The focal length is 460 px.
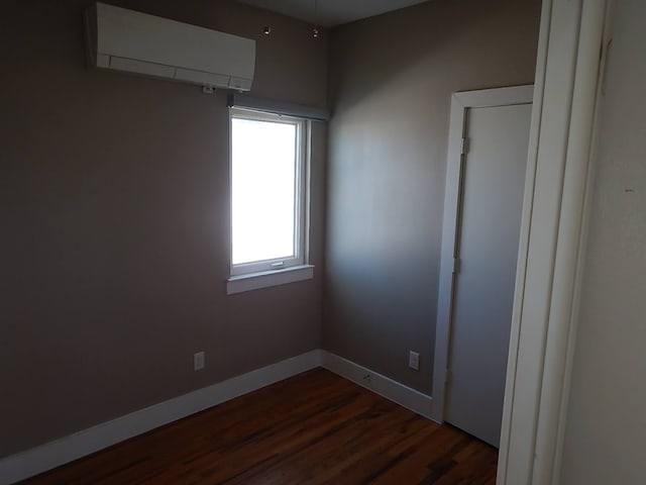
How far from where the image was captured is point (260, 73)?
9.60 ft

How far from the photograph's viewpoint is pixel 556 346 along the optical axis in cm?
82

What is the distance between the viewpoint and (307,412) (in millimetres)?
3000

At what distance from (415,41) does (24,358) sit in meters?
2.71

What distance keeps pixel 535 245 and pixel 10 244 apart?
2.23 metres

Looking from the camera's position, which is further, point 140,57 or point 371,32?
point 371,32

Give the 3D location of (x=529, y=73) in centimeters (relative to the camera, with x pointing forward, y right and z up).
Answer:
(232, 103, 84)

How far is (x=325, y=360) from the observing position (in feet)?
12.0

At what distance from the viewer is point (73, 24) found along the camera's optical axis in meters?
2.18

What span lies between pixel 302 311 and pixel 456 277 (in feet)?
4.10

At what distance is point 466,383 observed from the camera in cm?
276

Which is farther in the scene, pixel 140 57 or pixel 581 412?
pixel 140 57

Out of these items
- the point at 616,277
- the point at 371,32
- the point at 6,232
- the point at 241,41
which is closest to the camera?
the point at 616,277

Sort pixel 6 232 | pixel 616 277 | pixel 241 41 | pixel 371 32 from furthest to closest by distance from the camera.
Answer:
pixel 371 32
pixel 241 41
pixel 6 232
pixel 616 277

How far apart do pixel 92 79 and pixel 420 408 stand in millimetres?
2666

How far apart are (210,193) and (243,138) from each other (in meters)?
0.45

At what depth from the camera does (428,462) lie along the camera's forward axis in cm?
254

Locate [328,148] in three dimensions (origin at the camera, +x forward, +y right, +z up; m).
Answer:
(3.41, 0.04, 0.69)

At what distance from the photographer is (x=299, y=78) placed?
3146mm

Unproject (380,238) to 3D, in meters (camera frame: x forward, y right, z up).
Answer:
(3.13, 0.38, 0.02)

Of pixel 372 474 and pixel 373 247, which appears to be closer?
pixel 372 474

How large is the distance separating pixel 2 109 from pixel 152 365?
1.52 meters

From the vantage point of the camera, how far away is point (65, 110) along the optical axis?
7.26 feet
